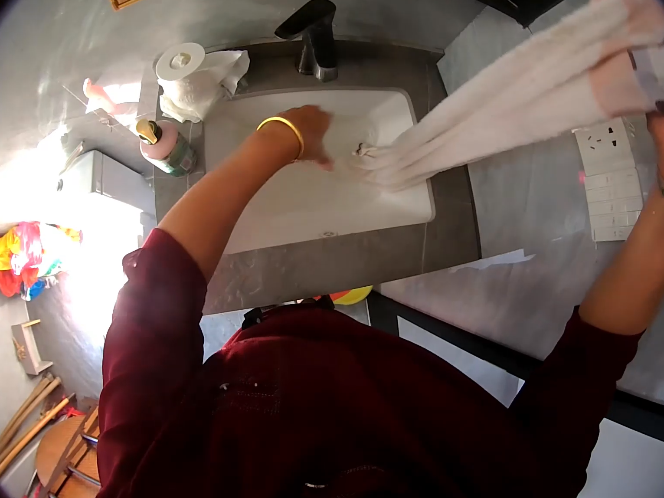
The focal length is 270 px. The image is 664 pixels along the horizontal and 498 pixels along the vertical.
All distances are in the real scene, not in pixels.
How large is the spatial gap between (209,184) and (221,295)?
8.97 inches

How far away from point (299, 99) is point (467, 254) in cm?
50.2

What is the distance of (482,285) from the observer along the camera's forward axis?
508 mm

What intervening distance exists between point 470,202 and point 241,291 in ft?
1.527

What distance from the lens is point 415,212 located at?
0.513 metres

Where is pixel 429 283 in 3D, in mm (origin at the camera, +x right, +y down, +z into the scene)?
(287, 99, 747)

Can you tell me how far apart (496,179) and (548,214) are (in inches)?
5.07

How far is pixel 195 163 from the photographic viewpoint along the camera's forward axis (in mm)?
393

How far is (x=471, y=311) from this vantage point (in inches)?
22.13

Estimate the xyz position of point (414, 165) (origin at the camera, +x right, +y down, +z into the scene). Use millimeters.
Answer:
(128, -130, 389)

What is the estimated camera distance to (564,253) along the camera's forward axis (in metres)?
0.292

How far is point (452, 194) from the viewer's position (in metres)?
0.482

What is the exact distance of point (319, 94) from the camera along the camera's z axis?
562mm

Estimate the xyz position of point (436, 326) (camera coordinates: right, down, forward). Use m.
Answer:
(0.297, 0.221, 0.703)

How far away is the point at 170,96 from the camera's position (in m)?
0.340

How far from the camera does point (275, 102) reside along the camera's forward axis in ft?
1.721
